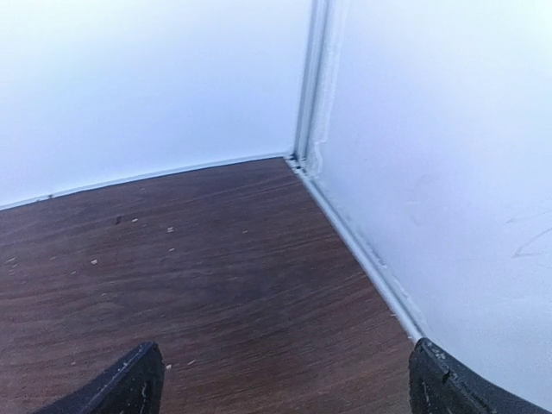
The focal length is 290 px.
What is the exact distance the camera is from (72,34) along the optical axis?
0.291 m

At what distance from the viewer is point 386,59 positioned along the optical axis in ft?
1.088

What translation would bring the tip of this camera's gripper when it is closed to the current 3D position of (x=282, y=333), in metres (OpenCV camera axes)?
(0.001, 0.077, 0.190)

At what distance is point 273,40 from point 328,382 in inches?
18.66

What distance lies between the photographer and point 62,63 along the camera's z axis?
310 millimetres

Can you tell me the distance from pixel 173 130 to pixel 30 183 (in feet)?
0.950

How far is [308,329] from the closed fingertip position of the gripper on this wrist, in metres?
0.211

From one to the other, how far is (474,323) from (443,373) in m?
0.269

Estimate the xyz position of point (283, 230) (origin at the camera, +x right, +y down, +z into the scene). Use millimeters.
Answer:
(4, 34, 395)

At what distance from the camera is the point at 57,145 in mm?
378

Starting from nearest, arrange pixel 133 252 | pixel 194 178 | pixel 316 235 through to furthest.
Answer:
1. pixel 133 252
2. pixel 316 235
3. pixel 194 178

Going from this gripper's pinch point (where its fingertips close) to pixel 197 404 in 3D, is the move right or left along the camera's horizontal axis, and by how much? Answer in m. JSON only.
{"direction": "left", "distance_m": 0.076}

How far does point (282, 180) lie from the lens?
0.481 m

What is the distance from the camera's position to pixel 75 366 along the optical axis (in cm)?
21.5

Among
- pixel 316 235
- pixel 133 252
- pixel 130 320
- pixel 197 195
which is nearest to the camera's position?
pixel 130 320

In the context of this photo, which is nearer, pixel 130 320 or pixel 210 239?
pixel 130 320

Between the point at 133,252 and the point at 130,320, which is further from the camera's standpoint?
the point at 133,252

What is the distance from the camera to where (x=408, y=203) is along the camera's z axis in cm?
35.2

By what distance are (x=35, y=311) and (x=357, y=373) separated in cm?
36.9

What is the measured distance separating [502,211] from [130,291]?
1.309ft

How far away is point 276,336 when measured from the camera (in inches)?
10.93

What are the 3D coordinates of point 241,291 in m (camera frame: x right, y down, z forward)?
(-0.043, 0.097, 0.315)

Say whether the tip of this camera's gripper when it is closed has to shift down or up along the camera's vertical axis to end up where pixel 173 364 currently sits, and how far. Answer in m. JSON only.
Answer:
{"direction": "down", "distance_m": 0.099}

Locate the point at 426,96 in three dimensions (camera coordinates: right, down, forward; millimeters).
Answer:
(166, -123, 287)

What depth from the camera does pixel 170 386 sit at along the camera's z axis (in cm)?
22.3

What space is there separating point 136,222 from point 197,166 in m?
0.177

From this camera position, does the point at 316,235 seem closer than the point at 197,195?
Yes
